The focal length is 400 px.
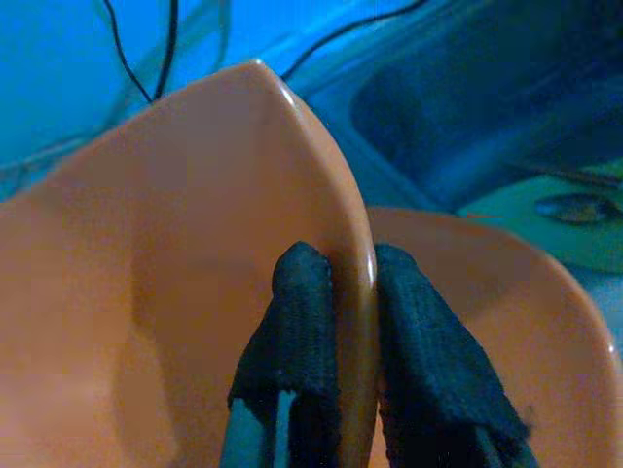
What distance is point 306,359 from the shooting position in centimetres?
6.0

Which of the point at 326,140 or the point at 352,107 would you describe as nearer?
the point at 326,140

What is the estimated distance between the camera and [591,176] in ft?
1.301

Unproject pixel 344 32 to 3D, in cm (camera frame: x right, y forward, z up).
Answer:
(3.3, 44.7, 23.5)

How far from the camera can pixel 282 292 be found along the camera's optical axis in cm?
7.4

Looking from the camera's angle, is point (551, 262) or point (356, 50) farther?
point (356, 50)

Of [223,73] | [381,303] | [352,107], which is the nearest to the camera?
[381,303]

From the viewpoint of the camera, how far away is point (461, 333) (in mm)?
65

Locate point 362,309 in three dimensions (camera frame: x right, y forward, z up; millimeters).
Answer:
(9, 78, -14)

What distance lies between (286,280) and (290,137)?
4.4cm

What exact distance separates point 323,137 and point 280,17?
389 mm

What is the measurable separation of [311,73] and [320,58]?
3.2 centimetres

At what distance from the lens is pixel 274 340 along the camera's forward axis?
0.211 ft

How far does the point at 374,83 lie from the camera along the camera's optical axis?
38.2cm

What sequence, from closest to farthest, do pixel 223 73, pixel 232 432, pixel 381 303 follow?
pixel 232 432, pixel 381 303, pixel 223 73

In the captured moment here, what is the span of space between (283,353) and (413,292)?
0.085 feet

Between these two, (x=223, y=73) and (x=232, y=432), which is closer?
(x=232, y=432)

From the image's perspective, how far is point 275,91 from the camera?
108 millimetres

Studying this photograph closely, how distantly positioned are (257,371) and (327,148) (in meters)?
0.057

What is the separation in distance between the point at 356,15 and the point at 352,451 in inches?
18.65

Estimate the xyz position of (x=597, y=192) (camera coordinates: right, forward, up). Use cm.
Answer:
(27.9, 38.3, 4.4)

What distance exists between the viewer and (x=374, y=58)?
399 mm

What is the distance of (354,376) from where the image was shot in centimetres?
7.4
